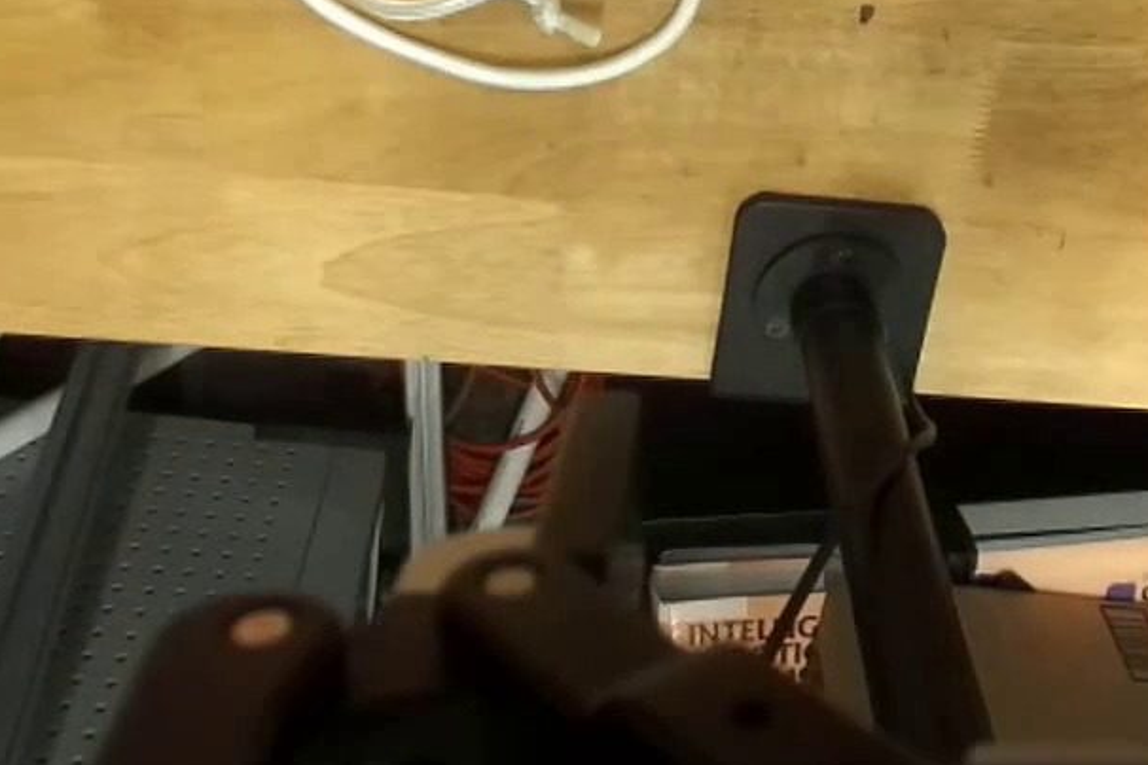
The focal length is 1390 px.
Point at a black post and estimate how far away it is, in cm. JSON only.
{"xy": [912, 646], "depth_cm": 34.6}
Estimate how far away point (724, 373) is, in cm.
52.1
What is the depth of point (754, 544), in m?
1.06
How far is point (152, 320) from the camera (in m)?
0.50
